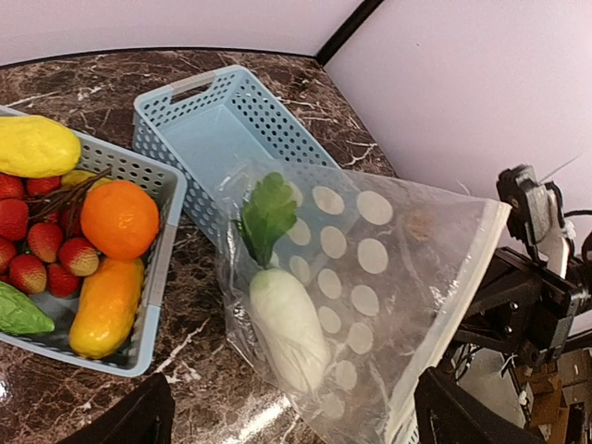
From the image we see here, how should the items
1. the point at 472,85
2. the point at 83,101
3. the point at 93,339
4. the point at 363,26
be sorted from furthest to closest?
1. the point at 363,26
2. the point at 472,85
3. the point at 83,101
4. the point at 93,339

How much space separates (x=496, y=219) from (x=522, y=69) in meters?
0.623

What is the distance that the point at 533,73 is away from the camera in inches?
19.10

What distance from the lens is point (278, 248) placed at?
0.973 feet

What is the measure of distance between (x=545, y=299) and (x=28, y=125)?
44.6 centimetres

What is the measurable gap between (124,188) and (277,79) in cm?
49.6

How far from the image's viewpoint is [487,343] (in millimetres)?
198

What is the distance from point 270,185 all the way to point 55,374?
288 millimetres

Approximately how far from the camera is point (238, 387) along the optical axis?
331 mm

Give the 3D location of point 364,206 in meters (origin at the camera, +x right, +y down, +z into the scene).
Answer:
(0.057, -0.012, 0.230)

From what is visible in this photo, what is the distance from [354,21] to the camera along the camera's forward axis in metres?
0.722

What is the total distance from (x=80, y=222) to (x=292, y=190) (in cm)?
19.5

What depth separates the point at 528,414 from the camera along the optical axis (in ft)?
2.171

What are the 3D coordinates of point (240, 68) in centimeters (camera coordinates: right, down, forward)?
(-7.2, -23.8, 44.7)

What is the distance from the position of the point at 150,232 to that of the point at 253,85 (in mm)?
303

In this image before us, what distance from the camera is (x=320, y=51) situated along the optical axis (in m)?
0.817

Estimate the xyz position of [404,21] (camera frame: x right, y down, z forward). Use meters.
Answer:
(0.294, -0.508, 0.650)

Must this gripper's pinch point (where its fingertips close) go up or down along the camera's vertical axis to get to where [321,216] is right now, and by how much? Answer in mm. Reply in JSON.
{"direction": "up", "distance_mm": 59}

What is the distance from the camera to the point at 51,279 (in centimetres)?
23.7

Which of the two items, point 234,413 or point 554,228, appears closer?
point 554,228

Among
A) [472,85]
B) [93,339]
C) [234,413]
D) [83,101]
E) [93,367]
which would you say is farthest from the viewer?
[472,85]

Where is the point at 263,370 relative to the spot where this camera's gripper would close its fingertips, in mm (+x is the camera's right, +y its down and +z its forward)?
(-31, 114, 244)

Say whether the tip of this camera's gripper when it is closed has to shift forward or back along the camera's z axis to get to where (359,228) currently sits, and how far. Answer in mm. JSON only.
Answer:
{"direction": "forward", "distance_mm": 143}

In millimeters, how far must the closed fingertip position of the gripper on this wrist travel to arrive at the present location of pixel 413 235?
141

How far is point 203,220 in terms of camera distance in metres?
0.370

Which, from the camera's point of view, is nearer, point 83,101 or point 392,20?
point 83,101

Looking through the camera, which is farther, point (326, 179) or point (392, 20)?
point (392, 20)
